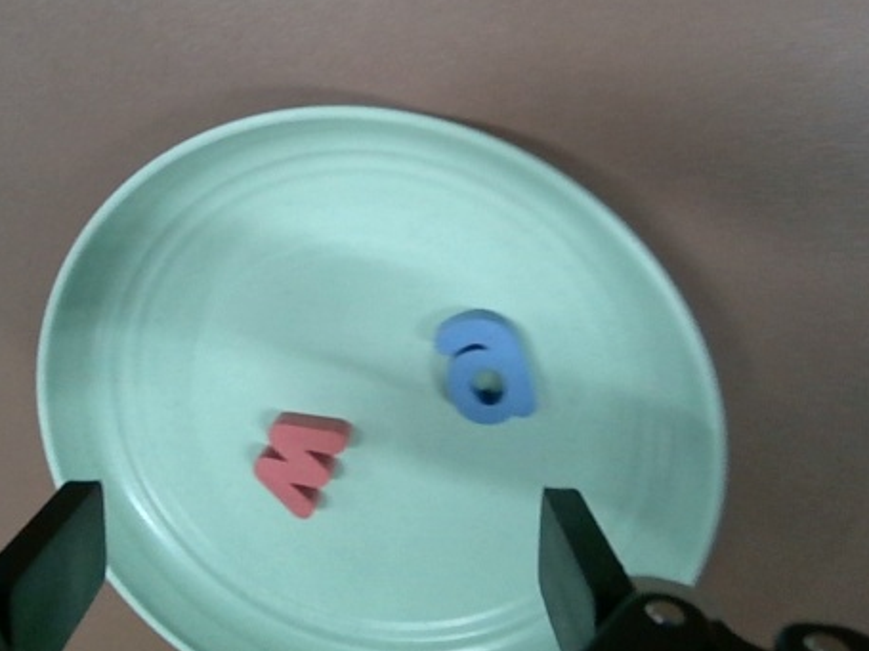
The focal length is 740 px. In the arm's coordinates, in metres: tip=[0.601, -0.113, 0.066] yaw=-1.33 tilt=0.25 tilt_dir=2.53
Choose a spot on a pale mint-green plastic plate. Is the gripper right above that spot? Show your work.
Pale mint-green plastic plate: pixel (277, 266)
Where the gripper would land: (379, 389)
Gap right in the picture ≈ -0.031 m
Gap up in the picture ≈ 0.038 m
Picture right, in the arm's axes = (cos(yaw), sin(yaw)) = (cos(-1.33), sin(-1.33)) = (0.238, -0.971)
Picture up, in the arm's axes = (-sin(yaw), cos(yaw)) = (0.971, 0.238)
Move = gap right × picture right + gap up × picture up = -0.031 × (0.238, -0.971) + 0.038 × (0.971, 0.238) = (0.030, 0.039) m
Goal = tip + move = (0.601, -0.113) + (0.030, 0.039) = (0.631, -0.074) m
Distance to move = √(0.030² + 0.039²) = 0.049 m
Lined up (within 0.02 m)? 0.049 ≥ 0.02, so no
